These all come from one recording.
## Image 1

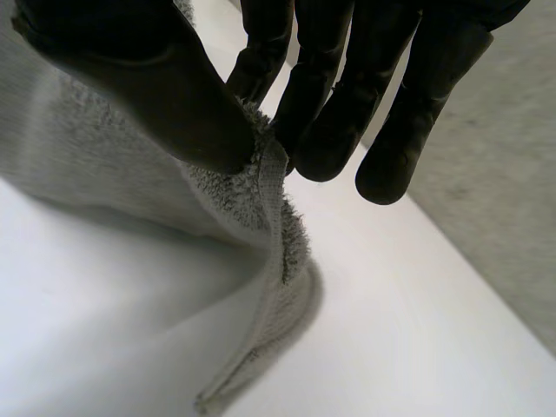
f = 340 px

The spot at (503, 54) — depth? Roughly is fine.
21 inches
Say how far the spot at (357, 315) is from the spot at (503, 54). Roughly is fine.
19 inches
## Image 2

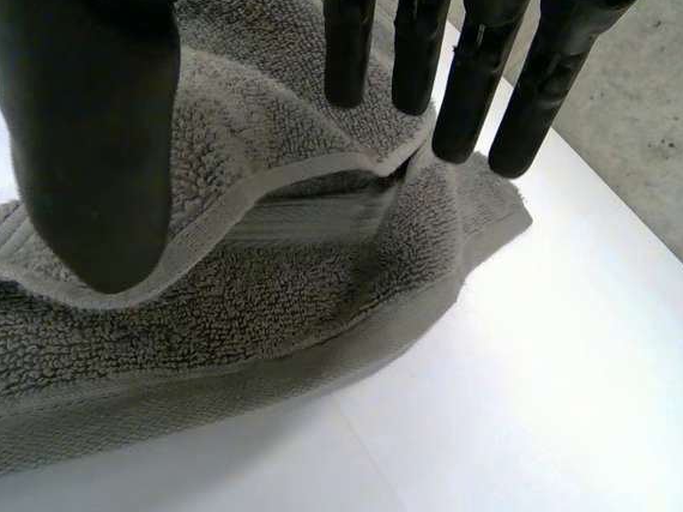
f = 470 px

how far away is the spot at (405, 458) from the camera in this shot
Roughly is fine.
7 inches
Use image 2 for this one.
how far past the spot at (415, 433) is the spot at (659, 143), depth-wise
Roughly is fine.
14 inches
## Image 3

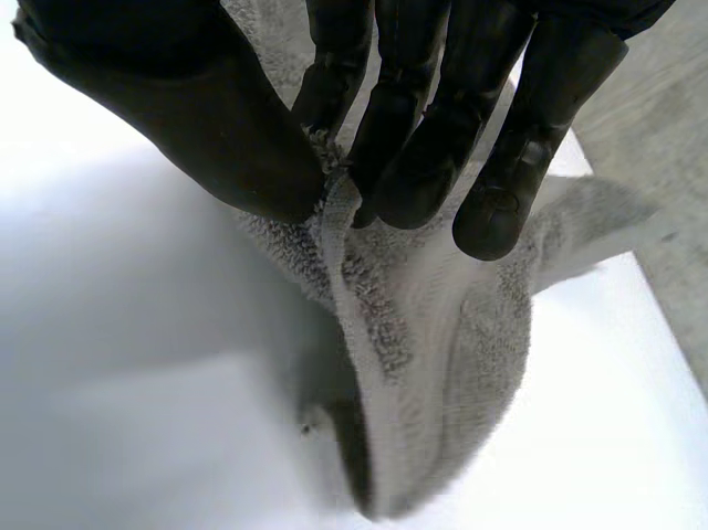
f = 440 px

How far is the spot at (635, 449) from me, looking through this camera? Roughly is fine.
13 inches
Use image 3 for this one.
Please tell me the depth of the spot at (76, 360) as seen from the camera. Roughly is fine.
5 inches
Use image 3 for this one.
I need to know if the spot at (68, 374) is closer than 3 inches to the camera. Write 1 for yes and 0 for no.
0
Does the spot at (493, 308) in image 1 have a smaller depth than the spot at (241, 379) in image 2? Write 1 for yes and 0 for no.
0
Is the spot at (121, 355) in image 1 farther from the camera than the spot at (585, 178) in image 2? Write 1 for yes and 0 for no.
0
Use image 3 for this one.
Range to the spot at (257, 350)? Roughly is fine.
6 inches
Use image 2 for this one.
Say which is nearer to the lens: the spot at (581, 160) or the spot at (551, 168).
The spot at (551, 168)
